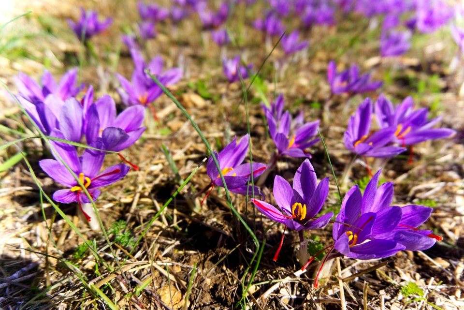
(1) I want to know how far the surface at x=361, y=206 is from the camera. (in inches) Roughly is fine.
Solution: 8
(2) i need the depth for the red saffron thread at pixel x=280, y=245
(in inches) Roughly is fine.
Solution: 9
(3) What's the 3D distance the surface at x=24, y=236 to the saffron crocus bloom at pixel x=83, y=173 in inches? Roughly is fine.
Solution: 3
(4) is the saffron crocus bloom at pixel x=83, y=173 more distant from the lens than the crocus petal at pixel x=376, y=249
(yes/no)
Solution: yes
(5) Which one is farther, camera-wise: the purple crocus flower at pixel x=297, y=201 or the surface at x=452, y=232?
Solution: surface at x=452, y=232
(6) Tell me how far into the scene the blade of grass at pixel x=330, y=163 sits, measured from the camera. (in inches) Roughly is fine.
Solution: 8
